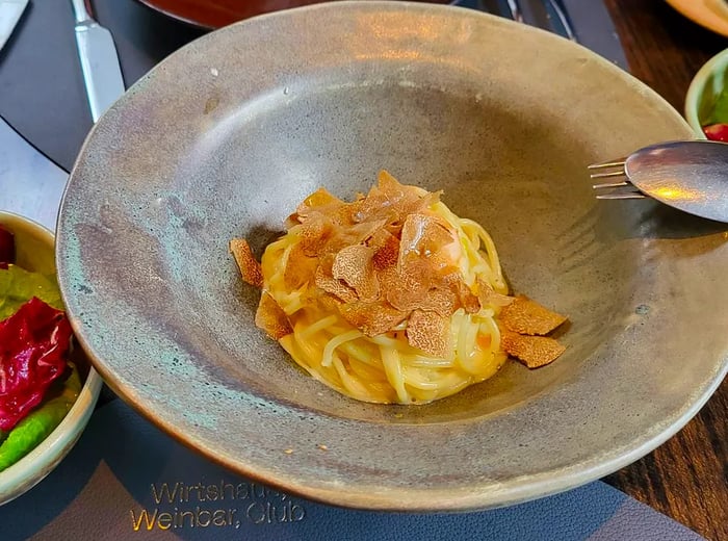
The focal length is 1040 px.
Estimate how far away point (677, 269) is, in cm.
37.5
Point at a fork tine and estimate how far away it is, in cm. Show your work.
Pixel: (622, 196)
Edges: (596, 196), (646, 196)
Size in pixels = 646 - 596 = 50 px
Real size ≈ 1.9 cm
Distance = focal length × real size / size in pixels = 1040 × 1.9 / 50 = 39.5 cm
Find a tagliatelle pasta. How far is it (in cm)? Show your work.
Pixel: (390, 297)
Edges: (231, 250), (562, 346)
Size in pixels = √((562 - 231)² + (346 - 250)²) = 345 px
Real size ≈ 13.3 cm
Distance = focal length × real size / size in pixels = 1040 × 13.3 / 345 = 40.1 cm
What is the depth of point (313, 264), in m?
0.402
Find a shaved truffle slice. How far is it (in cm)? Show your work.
Pixel: (372, 316)
Edges: (339, 311), (404, 319)
Size in pixels = √((404 - 339)² + (319 - 311)²) = 65 px
Real size ≈ 2.4 cm
Distance = focal length × real size / size in pixels = 1040 × 2.4 / 65 = 38.4 cm
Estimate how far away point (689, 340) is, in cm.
35.3
